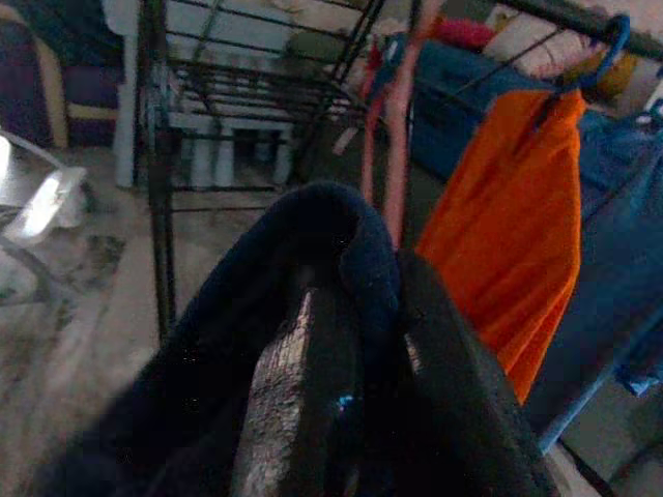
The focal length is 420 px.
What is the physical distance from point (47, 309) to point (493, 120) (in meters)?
0.960

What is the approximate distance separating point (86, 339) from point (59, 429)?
0.197 metres

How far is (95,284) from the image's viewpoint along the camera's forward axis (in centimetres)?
99.9

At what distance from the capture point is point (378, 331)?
2.74 inches

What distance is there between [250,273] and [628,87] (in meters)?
1.230

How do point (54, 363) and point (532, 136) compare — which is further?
point (54, 363)

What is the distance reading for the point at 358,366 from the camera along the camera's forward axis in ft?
0.204

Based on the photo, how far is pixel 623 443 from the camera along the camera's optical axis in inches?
33.89

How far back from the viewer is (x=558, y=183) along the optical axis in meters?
0.443

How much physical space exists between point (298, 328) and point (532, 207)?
17.98 inches

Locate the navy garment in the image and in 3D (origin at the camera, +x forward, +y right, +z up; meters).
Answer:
[310, 259], at (0.088, -0.005, -0.002)

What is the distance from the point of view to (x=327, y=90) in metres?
1.254

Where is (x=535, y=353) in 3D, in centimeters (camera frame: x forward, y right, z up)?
(43.5, 20.5, -10.8)

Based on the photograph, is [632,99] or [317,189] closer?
[317,189]

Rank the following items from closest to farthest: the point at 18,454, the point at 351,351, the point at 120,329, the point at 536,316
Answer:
the point at 351,351, the point at 536,316, the point at 18,454, the point at 120,329

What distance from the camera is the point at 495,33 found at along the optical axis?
114.8 cm

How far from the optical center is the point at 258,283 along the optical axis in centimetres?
9.9

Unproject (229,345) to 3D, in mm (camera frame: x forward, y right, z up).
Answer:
(104, -26, -24)
